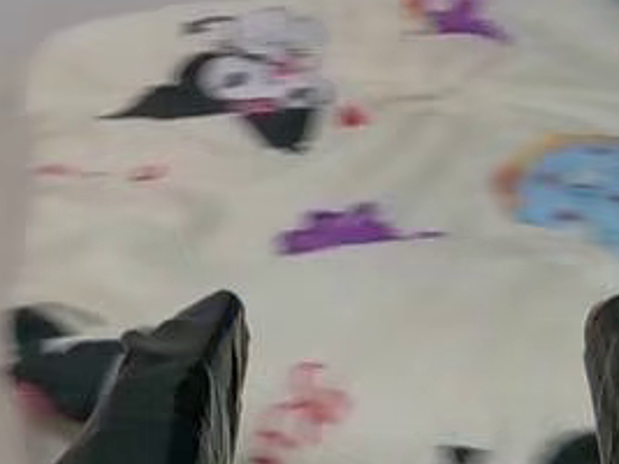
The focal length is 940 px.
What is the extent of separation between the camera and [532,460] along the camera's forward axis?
431 mm

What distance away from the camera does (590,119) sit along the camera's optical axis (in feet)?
2.610

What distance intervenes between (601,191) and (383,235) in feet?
0.559

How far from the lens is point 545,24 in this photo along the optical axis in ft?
2.986

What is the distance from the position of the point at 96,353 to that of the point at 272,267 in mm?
118

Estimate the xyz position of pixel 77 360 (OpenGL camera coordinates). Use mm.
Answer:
(-140, -78, -572)

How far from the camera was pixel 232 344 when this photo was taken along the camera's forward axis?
0.325 feet

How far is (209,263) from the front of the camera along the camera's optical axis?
680 millimetres

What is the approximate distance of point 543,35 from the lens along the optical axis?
90.0cm

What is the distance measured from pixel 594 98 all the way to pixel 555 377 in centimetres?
42.7

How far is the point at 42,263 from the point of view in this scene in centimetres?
70.4

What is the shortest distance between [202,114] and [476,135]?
0.245 metres

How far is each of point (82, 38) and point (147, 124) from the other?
16.8 centimetres

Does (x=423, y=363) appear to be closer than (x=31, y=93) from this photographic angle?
Yes

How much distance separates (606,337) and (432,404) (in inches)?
14.72

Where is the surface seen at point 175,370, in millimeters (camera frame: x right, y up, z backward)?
(-12, -12, -83)

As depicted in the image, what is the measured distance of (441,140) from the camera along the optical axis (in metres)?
0.793

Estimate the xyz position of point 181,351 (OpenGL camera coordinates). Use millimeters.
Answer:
(-12, -11, -87)

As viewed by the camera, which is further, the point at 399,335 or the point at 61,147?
the point at 61,147

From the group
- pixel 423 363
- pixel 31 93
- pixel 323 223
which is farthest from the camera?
pixel 31 93

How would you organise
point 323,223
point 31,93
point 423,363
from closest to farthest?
point 423,363 < point 323,223 < point 31,93

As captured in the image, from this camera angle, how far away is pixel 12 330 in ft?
2.107

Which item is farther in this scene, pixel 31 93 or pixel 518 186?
pixel 31 93
